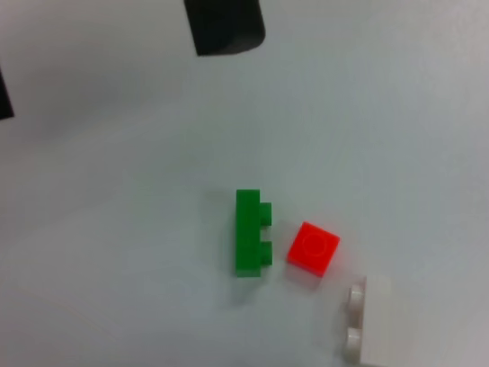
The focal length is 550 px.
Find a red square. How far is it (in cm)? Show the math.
Position in the image: (312, 251)
Endpoints: (304, 268), (322, 229)
Apparent span = √((322 - 304)² + (268 - 229)²) = 43 px
True span ≈ 1.6 cm
Depth = focal length × true span / apparent span = 550 × 1.6 / 43 = 20.5 cm
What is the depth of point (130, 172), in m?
0.231
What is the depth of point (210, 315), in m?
0.212
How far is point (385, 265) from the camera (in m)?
0.211
